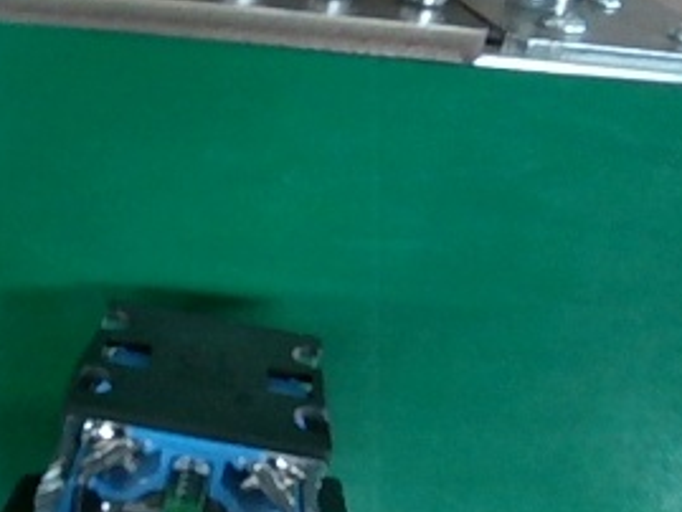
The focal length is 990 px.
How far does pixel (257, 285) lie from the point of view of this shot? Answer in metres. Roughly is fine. approximately 0.16m
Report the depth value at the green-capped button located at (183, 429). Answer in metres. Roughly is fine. approximately 0.13m
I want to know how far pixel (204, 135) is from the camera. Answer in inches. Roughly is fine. approximately 6in
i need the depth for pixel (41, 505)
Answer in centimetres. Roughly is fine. approximately 13cm
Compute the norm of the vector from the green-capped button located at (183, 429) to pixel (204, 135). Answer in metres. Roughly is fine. approximately 0.04m
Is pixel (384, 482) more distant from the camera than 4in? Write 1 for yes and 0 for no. 1
